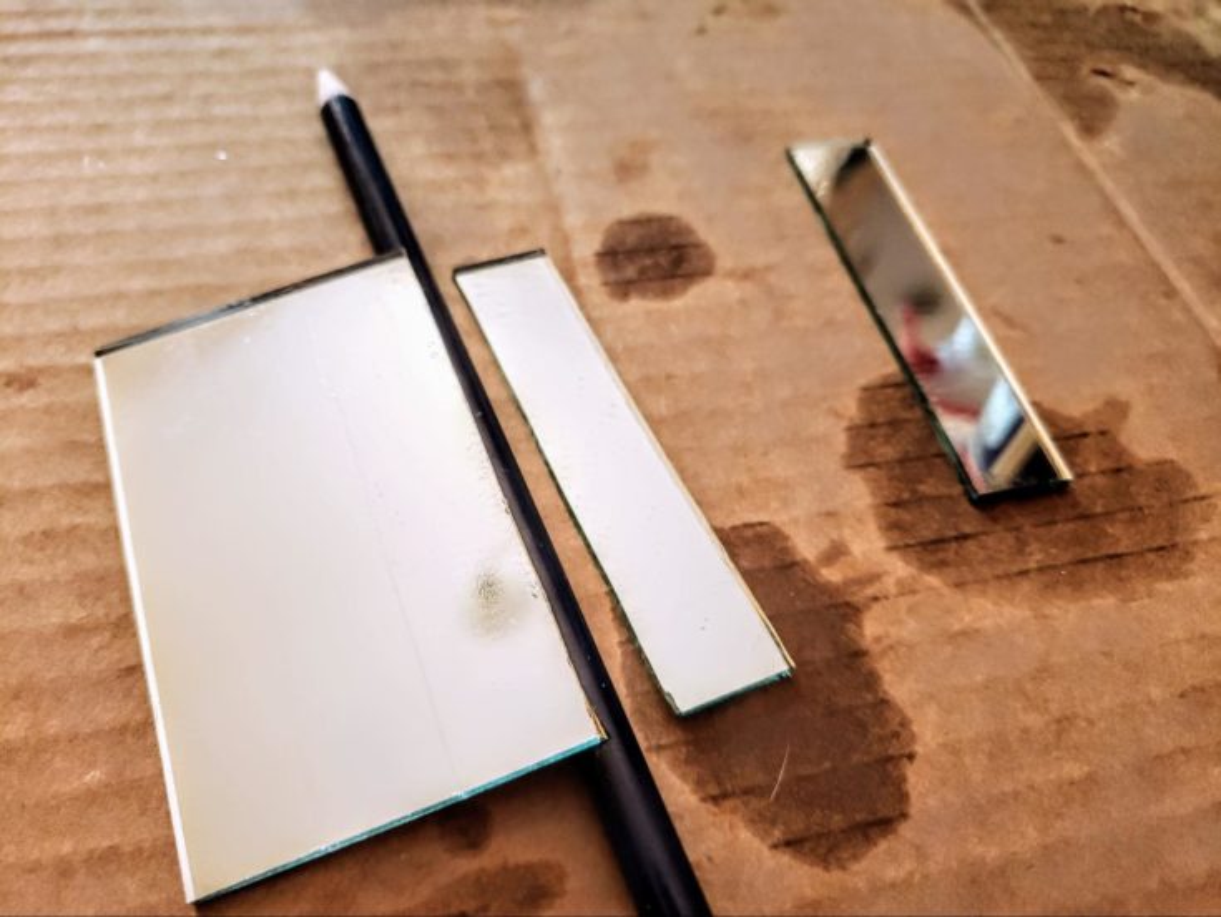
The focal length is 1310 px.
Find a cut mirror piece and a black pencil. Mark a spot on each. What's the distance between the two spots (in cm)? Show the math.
Cut mirror piece: at (324, 575), depth ≈ 19.7 cm
Black pencil: at (617, 755), depth ≈ 18.8 cm
Offset across the image ≈ 5.0 cm
Depth offset = 19.7 − 18.8 = 0.9 cm
Distance = √(offset across the image² + depth offset²) = √(5.0² + 0.9²) = 5.1 cm
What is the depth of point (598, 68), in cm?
27.0
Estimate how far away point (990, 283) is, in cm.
24.7
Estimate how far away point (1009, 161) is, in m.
0.27
